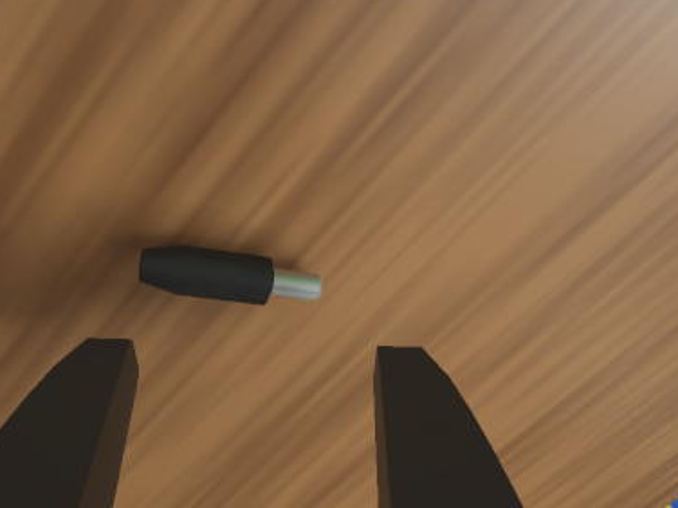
Q: Camera distance of the plug at column 224, row 276? No need to be exact.
A: roughly 135 millimetres
Q: What's the z-distance of the spot at pixel column 595, row 38 from the camera? No need to be exact.
A: roughly 133 millimetres
Q: How far do you reckon the plug at column 224, row 276 is from the spot at pixel column 284, row 33? No need to be exact.
A: roughly 44 millimetres
Q: So how far away from us is the spot at pixel column 22, row 159 in this picture? No need to be exact.
A: roughly 122 millimetres
Q: Pick the farther one: the spot at pixel column 258, row 231 or the spot at pixel column 568, row 348.
A: the spot at pixel column 568, row 348
Q: How far away does the spot at pixel column 226, row 476 sit from the point where this was shot? No need to be exact.
A: roughly 181 millimetres
